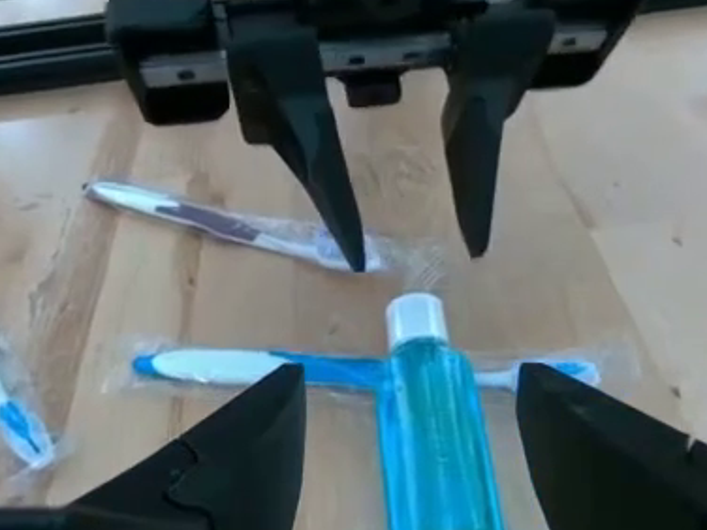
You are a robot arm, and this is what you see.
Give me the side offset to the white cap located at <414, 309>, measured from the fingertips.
1.3cm to the right
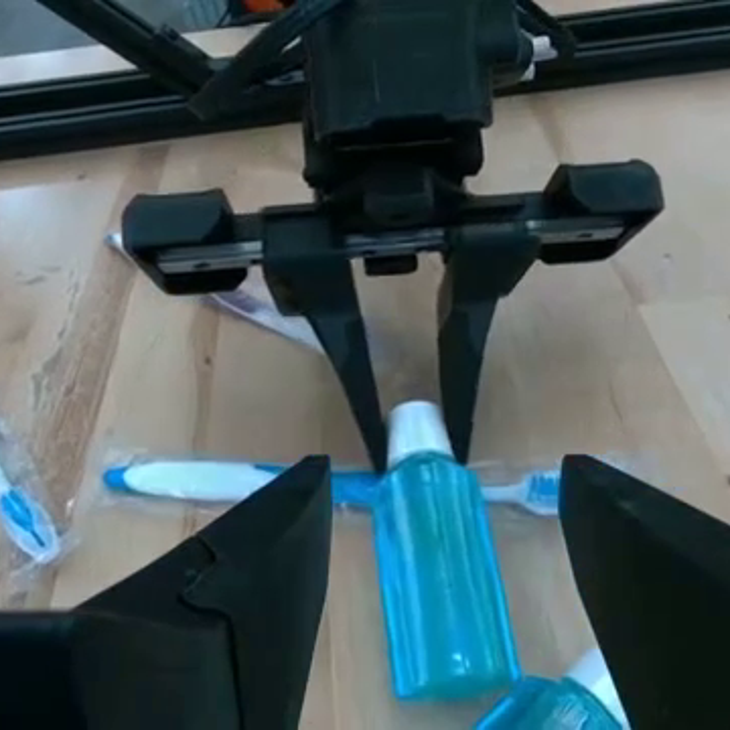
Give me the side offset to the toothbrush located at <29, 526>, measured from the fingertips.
13.1cm to the left
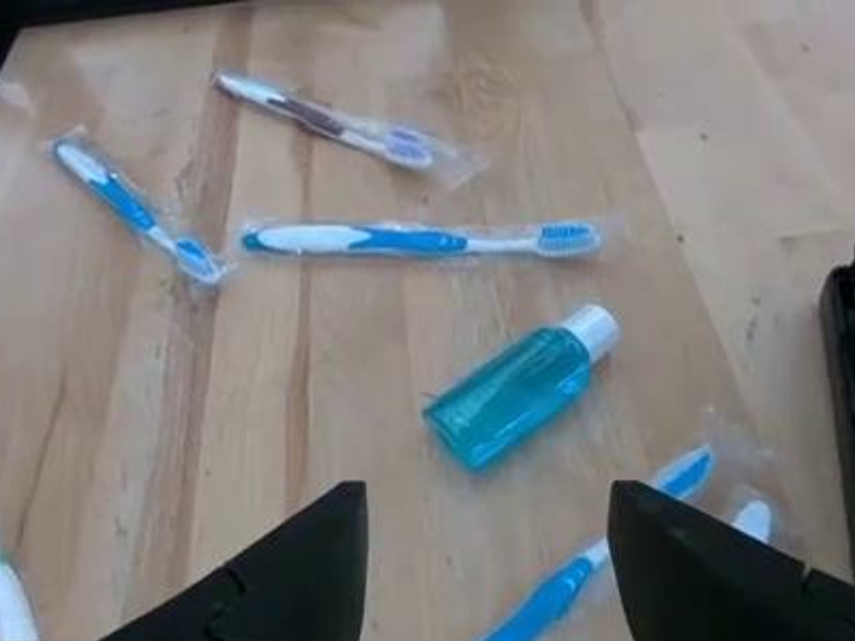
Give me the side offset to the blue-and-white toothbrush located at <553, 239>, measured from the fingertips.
5.3cm to the right
